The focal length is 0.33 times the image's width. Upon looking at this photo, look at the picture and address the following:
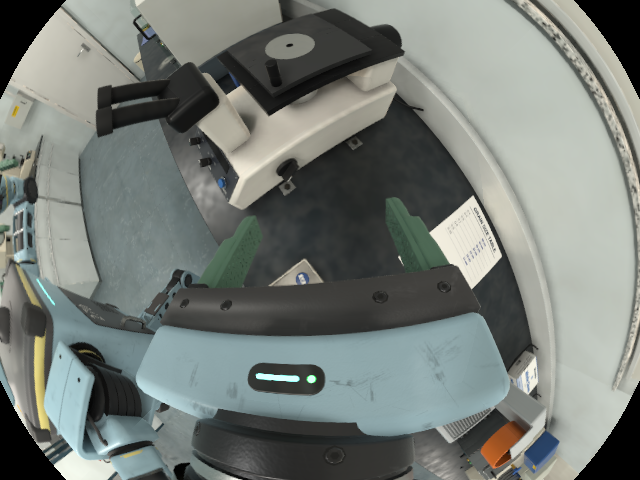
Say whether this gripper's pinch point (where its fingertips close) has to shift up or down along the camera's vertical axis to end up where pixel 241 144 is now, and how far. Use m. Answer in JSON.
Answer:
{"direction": "up", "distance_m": 0.162}

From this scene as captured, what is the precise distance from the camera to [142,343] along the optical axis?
0.322 meters

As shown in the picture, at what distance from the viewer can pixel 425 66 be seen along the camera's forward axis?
0.355m

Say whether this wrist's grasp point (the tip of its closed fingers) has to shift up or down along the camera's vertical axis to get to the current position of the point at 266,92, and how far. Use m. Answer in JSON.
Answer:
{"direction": "up", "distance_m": 0.191}

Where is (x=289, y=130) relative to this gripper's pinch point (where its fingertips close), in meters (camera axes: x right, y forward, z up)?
(-0.056, 0.194, 0.184)

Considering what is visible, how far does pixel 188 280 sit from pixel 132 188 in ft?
4.484

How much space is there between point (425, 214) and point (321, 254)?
0.904 ft

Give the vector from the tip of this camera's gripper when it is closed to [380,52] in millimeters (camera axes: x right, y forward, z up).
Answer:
(100, 88, 294)

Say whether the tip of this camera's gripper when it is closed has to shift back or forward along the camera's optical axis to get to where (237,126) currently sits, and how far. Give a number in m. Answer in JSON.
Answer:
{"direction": "forward", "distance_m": 0.137}

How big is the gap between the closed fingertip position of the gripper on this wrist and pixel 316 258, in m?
0.329

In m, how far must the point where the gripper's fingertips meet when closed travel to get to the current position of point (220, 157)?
0.314

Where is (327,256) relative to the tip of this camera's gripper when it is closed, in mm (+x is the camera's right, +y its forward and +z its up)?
(17, 324, -53)

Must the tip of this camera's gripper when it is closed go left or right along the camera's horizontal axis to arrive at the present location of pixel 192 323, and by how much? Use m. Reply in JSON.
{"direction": "left", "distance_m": 0.044}

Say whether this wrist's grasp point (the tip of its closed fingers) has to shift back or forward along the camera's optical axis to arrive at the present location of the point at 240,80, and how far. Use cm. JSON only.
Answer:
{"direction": "forward", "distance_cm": 8.9}

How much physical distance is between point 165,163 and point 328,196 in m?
1.655

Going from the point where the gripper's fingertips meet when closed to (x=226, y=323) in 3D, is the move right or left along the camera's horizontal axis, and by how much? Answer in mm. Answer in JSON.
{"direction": "left", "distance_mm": 30}

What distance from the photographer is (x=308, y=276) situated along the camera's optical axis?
45.5 centimetres

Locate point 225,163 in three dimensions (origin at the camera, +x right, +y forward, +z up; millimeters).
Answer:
(-178, 351, 144)

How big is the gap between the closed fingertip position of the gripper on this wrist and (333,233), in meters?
0.327

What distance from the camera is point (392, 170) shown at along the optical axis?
1.577 feet
